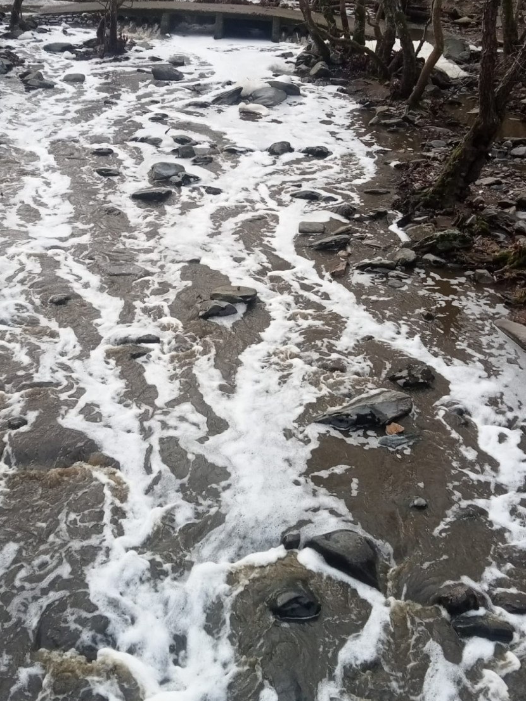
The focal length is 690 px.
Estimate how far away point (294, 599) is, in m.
3.857
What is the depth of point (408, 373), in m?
5.746
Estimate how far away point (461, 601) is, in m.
3.875
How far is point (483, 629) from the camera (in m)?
3.742
